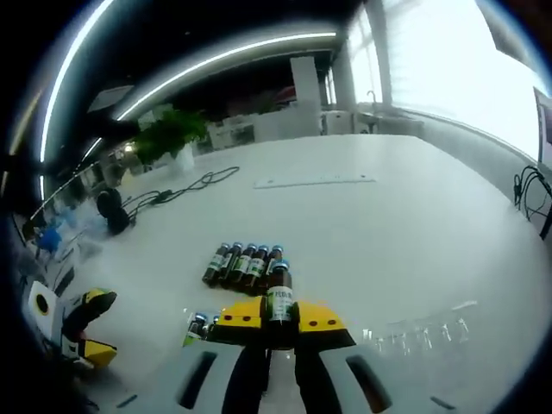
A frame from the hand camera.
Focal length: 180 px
How much further away from here is pixel (313, 59) than the broad white table at (362, 233)?
Answer:
3.227 meters
If you measured from the camera, how much farther would pixel (222, 117) be than pixel (378, 250)?
Answer:
4.055 meters
From the camera, how far is pixel (150, 148)?
Answer:
0.571 meters
Compute the depth difference, pixel (236, 106) minus pixel (395, 124).
Answer:
2.866 meters
Can you tell how far pixel (160, 284) is from the camera?
Answer:
0.215 meters
Between pixel (236, 106) and the broad white table at (362, 233), what's the distance?
Answer:
5.023 meters
How far apart, point to point, are pixel (160, 284) and pixel (222, 117)?
Answer:
5.102 meters
